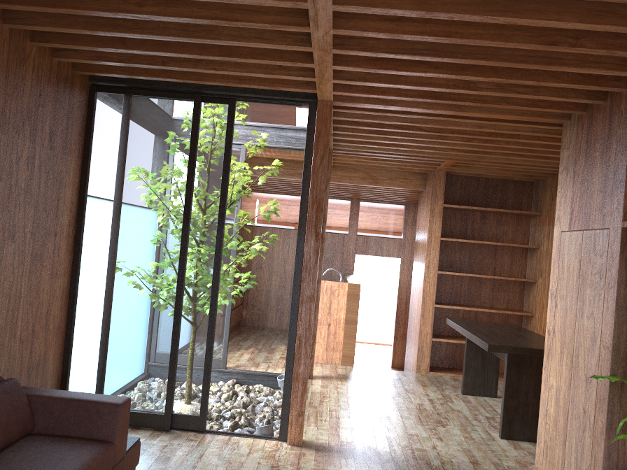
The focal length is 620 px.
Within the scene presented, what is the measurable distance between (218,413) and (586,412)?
2.89 meters

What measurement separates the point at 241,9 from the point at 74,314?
2462 mm

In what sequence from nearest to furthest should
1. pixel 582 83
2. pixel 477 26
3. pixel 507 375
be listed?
pixel 477 26 < pixel 582 83 < pixel 507 375

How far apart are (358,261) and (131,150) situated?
789cm

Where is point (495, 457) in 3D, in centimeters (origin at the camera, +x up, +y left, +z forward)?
(-151, -123, 422)

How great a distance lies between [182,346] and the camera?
4.21 m

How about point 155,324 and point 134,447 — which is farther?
point 155,324

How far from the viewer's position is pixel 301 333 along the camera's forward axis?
411 centimetres

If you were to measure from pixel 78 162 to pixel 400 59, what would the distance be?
224 cm

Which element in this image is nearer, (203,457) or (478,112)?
(203,457)

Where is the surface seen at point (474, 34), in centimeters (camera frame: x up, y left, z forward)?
(89, -71, 274)

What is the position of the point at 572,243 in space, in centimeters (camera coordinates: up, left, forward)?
(-5, -161, 386)

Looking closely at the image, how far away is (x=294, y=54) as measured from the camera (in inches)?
131

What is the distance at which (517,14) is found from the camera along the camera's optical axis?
2.46 meters

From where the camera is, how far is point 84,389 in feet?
13.7

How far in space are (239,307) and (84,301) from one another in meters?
5.01

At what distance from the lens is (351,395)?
18.5 feet

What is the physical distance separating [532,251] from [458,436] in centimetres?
320

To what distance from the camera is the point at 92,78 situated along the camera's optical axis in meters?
4.18

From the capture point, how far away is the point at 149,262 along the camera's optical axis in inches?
165

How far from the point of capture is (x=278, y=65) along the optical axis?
361cm

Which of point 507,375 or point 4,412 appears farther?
point 507,375

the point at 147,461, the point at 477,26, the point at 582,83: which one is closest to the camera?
the point at 477,26
